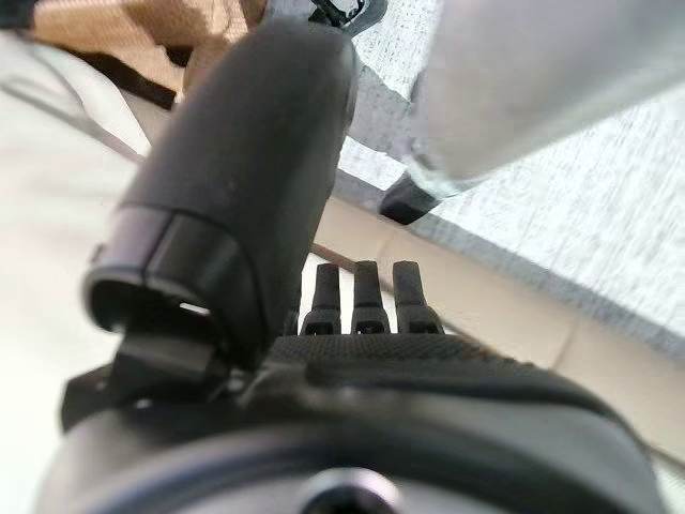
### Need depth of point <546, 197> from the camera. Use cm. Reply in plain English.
I'd estimate 52.7 cm.

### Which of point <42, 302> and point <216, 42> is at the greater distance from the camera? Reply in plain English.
Probably point <216, 42>.

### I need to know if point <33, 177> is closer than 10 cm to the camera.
no

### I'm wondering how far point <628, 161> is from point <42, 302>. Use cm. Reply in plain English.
roughly 76.2 cm

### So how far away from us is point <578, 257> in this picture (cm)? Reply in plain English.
Approximately 53.7 cm.

